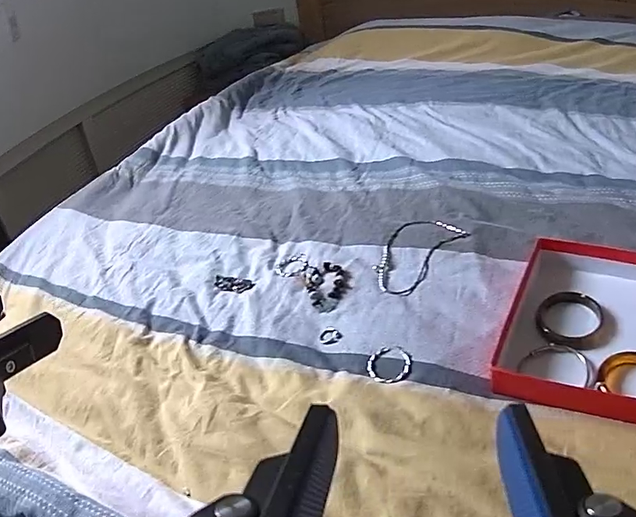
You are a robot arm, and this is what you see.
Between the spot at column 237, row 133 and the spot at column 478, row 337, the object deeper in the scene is the spot at column 237, row 133.
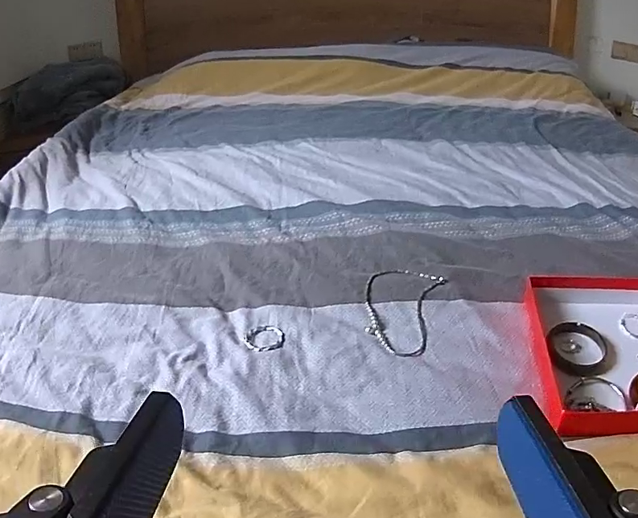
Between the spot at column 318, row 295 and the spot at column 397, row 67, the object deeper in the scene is the spot at column 397, row 67.
